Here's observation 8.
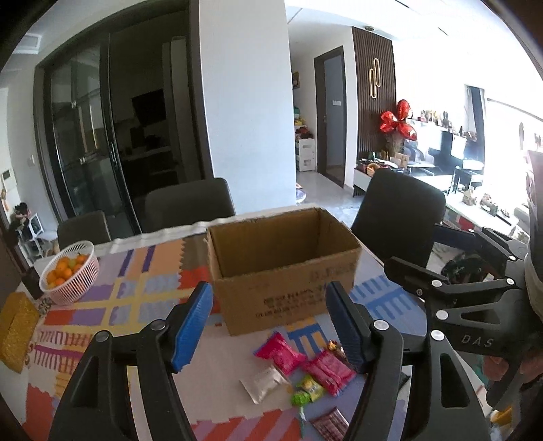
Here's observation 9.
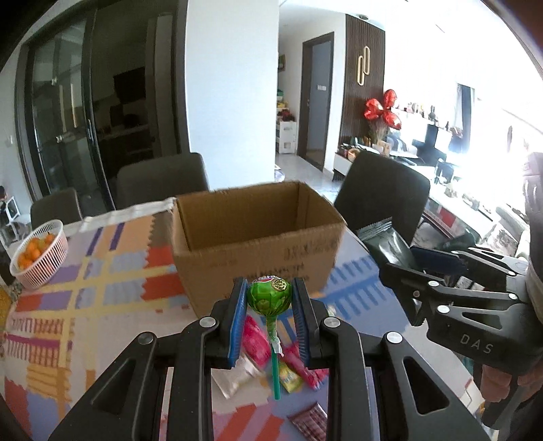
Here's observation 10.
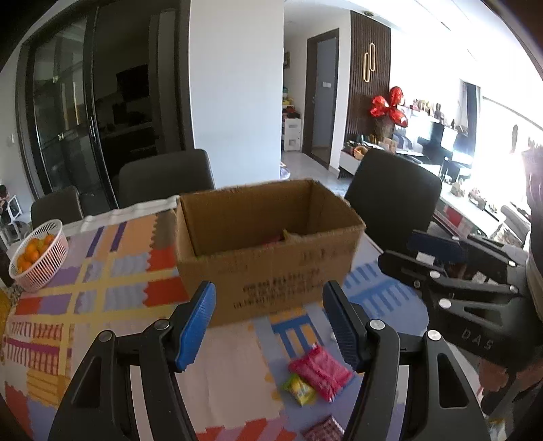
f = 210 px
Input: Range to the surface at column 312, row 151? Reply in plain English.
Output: Depth: 136.3 in.
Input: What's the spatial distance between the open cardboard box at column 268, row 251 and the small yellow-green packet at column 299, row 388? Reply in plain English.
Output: They're about 7.0 in apart.
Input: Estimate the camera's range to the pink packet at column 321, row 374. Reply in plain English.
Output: Looks like 8.4 in.
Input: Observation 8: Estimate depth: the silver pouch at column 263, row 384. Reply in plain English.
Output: Looks like 9.5 in.
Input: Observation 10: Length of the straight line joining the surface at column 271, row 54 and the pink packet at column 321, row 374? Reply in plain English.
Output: That's roughly 59.4 in.
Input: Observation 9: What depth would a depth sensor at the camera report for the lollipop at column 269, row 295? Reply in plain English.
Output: Estimated at 4.2 in.
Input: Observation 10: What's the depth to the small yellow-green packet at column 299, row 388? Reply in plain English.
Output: Around 8.0 in.
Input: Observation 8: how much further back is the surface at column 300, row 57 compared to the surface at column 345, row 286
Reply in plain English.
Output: 101.2 in, approximately.
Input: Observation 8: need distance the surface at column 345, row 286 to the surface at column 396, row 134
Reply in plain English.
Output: approx 105.0 in
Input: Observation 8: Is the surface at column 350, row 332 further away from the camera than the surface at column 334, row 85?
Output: no
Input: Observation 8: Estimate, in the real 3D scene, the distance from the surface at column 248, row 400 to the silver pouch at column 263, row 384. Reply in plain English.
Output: About 1.7 in apart.
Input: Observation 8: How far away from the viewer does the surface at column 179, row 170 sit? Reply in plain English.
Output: Around 60.6 in.
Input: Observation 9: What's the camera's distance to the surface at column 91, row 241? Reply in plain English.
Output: About 17.5 in from the camera.
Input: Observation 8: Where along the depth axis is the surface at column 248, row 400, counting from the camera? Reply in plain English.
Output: It's 9.3 in away.
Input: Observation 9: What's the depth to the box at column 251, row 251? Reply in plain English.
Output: About 9.6 in from the camera.
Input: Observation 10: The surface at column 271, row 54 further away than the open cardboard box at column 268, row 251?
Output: yes
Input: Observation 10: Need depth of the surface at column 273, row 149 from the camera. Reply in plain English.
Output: That's 55.2 in.
